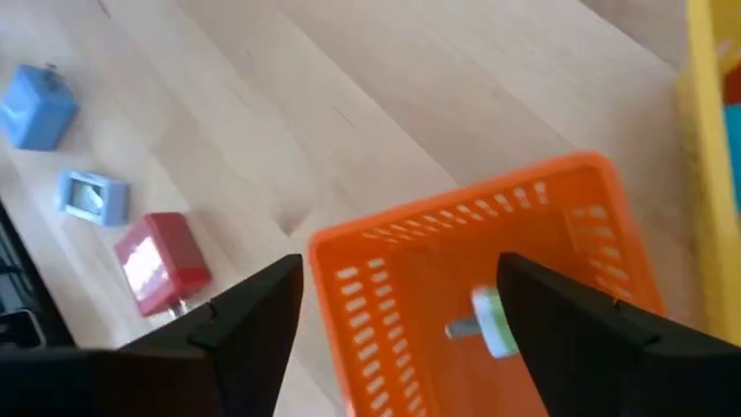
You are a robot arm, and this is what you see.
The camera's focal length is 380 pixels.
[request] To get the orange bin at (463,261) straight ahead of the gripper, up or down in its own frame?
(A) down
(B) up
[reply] A
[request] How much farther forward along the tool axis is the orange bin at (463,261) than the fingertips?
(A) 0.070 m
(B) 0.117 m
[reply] A
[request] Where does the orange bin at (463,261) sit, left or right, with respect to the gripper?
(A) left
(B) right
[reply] B
